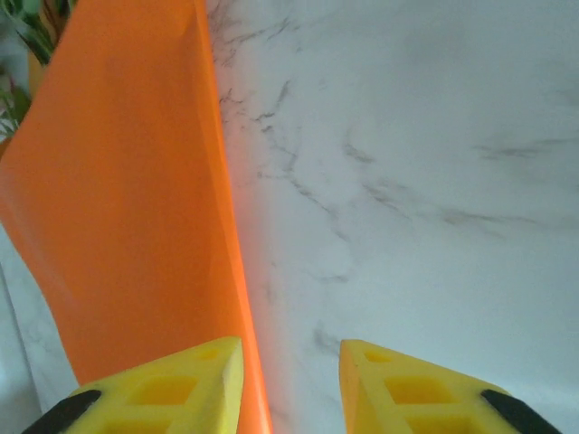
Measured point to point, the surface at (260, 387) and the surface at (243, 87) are 17 cm apart.
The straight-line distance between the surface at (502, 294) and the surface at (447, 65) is 9 cm.
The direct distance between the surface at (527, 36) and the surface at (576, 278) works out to 8 cm.
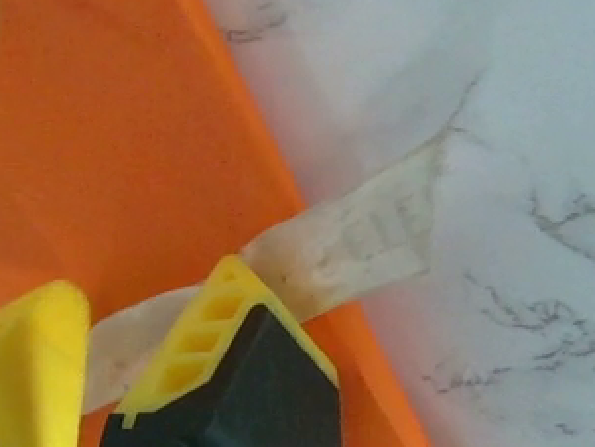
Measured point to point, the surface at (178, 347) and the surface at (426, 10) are 9 cm apart.
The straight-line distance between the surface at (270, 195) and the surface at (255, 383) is 6 cm.
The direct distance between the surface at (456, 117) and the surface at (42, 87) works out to 11 cm.
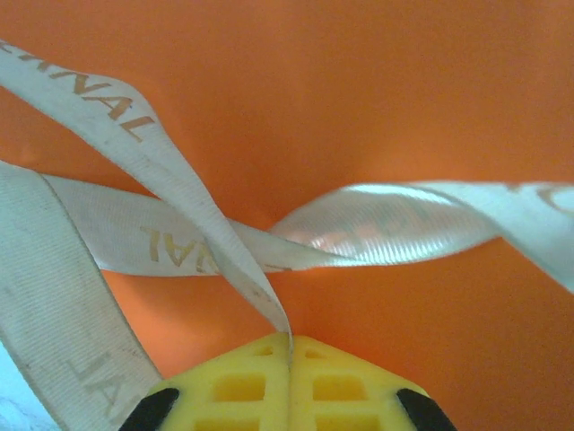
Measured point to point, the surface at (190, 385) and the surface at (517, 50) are 9 cm apart.
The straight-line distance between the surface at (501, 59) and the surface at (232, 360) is 8 cm.
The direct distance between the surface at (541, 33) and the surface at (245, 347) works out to 9 cm.
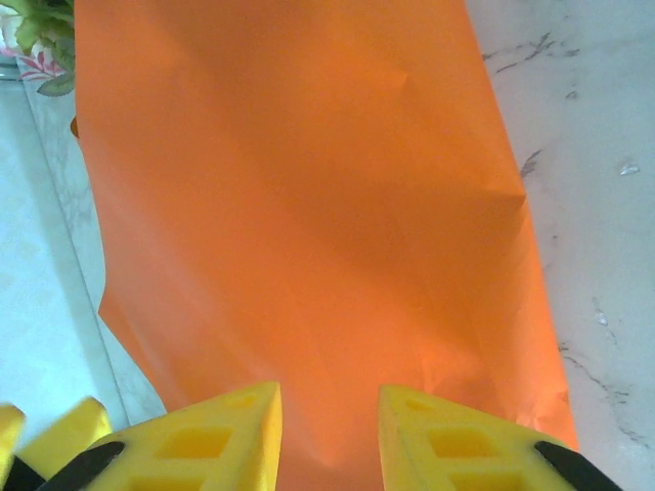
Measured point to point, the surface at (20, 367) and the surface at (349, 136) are 61 cm apart.
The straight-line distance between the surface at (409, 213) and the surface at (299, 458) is 12 cm.
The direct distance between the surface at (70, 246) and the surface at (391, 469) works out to 64 cm.
